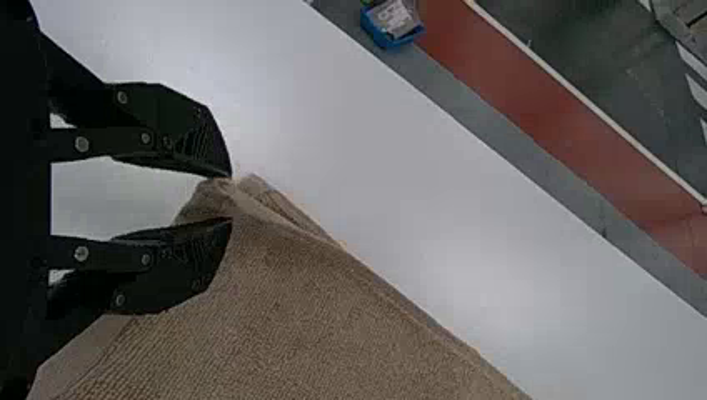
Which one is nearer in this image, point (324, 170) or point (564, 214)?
point (324, 170)

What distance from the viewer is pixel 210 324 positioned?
0.205 metres

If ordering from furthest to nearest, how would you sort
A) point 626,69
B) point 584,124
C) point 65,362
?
point 626,69 > point 584,124 > point 65,362

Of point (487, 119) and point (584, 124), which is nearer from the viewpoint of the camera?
point (487, 119)

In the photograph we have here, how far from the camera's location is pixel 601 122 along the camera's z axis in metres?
2.577

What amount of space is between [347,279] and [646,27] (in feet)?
19.741

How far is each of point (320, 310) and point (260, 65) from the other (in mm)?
200

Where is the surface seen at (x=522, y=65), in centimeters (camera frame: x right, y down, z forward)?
(113.8, -89.4, 241.5)

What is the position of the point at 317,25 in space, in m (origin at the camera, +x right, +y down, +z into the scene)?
(-0.034, -0.166, 0.345)

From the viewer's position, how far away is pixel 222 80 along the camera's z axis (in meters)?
0.275

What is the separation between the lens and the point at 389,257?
0.273m

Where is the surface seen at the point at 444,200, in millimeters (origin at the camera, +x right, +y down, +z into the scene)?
(81, 2, 323)

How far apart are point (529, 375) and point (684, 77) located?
18.528 ft

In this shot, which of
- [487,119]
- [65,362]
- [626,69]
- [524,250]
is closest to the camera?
[65,362]

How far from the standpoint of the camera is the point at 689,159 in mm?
3049

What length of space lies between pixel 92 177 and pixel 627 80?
164.58 inches

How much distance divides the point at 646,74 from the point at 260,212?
468.9cm

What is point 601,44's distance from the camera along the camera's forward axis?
339.9 centimetres

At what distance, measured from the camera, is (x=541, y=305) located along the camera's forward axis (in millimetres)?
320

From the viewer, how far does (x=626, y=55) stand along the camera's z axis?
3592mm

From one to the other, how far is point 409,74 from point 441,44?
1.471 feet

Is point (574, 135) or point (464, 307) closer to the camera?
point (464, 307)

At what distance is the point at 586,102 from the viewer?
2620 mm
